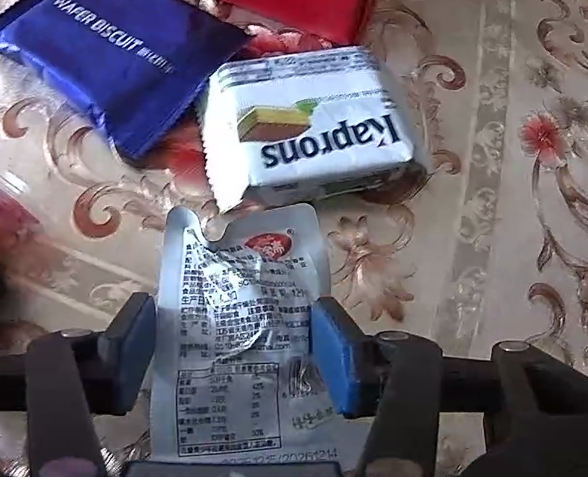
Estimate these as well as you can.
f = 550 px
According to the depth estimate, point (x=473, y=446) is 0.17 m from the camera.
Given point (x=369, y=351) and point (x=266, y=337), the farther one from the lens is point (x=266, y=337).
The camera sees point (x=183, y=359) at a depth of 0.14 m.
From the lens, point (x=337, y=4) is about 0.22 m away.
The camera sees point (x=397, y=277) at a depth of 0.20 m.
